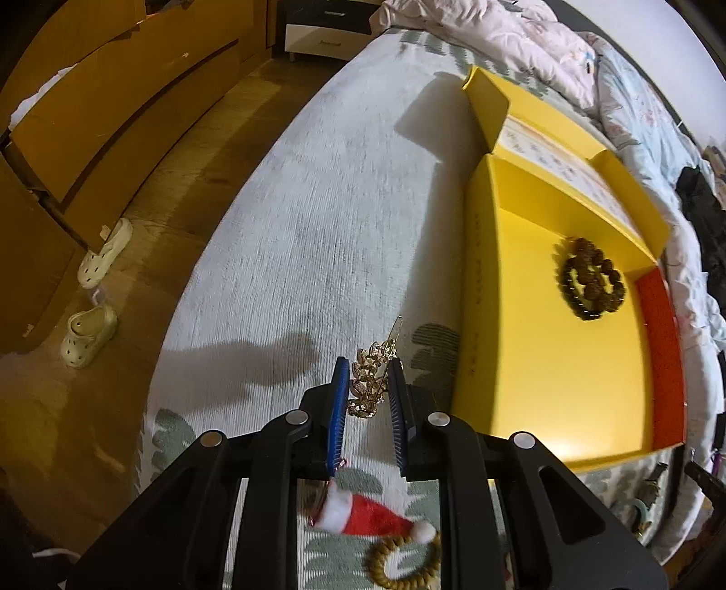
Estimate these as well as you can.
distance from camera to the gold jewelled hair clip at <373, 373>?
(a) 0.196 m (b) 0.127 m (c) 0.302 m (d) 0.082 m

b

The small Santa hat clip at <363, 519>: more than 0.055 m from the lens or not?
(a) Yes (b) No

a

how far is point <308, 233> from point <163, 281> in real life
(a) 0.613 m (b) 0.437 m (c) 0.860 m

a

